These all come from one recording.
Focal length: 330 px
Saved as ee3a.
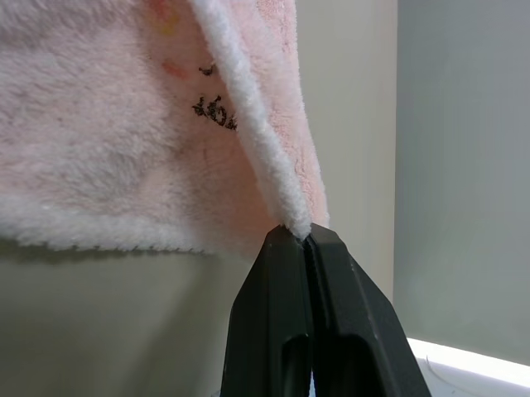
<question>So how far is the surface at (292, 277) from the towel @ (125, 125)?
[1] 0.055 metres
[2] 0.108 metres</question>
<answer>[1]</answer>
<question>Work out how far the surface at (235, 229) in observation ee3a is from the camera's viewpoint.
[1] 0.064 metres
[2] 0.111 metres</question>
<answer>[2]</answer>
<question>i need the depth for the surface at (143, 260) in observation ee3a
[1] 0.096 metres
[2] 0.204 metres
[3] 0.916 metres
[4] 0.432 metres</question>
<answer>[1]</answer>
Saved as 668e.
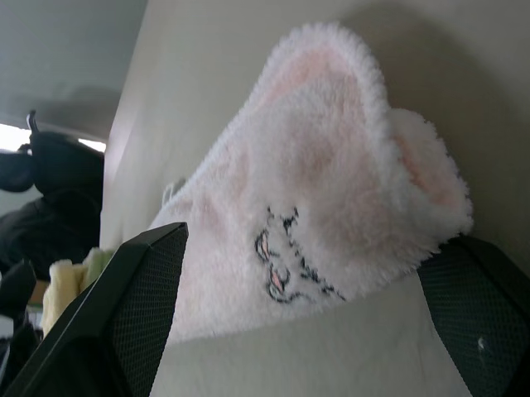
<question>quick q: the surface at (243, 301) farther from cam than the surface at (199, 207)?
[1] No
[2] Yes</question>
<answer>[1]</answer>
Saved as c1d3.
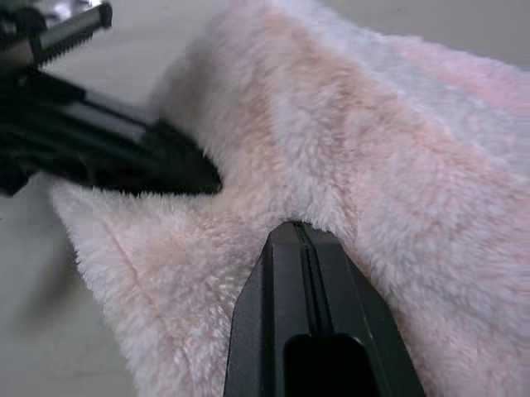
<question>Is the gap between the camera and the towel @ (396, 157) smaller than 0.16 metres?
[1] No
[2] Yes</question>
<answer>[2]</answer>
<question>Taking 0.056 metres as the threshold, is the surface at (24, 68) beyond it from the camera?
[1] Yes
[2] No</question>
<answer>[1]</answer>
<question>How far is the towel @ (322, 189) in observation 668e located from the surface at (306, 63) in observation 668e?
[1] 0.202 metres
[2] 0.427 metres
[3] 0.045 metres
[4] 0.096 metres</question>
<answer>[3]</answer>
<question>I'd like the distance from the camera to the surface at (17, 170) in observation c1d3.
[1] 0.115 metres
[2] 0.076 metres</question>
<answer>[1]</answer>
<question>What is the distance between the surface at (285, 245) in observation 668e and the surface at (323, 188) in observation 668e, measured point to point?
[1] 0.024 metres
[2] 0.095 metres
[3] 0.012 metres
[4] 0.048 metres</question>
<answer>[1]</answer>
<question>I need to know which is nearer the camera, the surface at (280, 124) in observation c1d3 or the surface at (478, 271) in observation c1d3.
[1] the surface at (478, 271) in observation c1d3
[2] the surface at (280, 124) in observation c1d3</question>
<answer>[1]</answer>
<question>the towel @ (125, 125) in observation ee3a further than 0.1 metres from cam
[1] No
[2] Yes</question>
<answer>[1]</answer>
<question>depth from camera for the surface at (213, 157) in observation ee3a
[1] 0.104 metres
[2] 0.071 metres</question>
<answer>[1]</answer>
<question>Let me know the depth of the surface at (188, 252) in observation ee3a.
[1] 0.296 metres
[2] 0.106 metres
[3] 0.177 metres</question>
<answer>[2]</answer>
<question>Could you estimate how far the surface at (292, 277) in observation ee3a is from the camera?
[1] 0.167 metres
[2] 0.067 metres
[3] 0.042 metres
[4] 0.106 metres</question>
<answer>[2]</answer>
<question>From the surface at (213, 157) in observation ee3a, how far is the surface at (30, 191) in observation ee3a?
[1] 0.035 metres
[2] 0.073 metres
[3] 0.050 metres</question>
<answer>[3]</answer>
